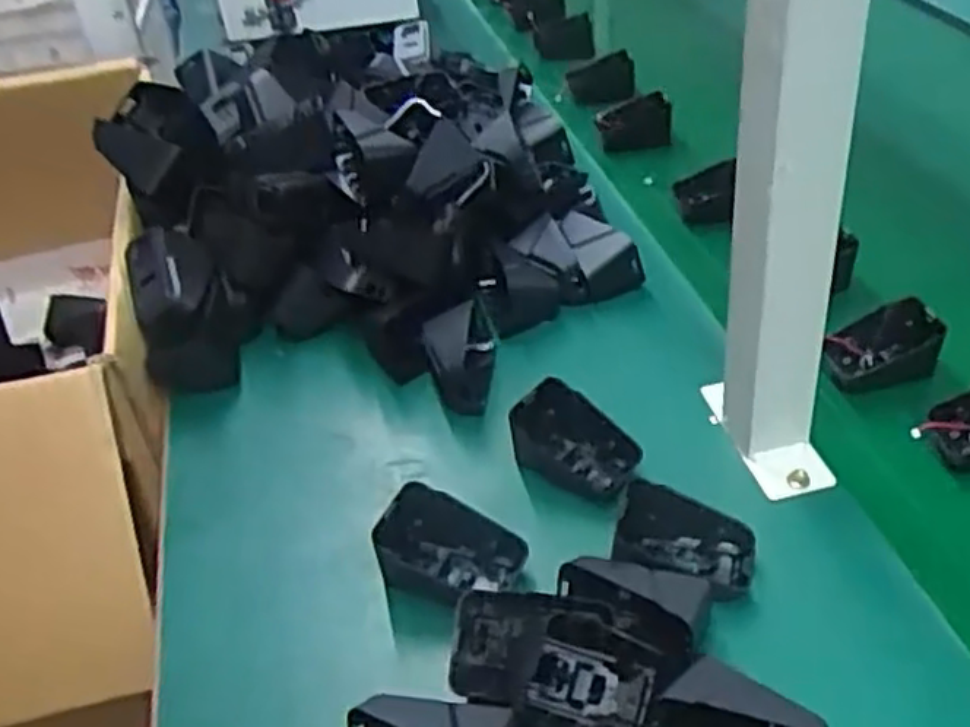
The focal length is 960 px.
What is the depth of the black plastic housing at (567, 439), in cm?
53.8
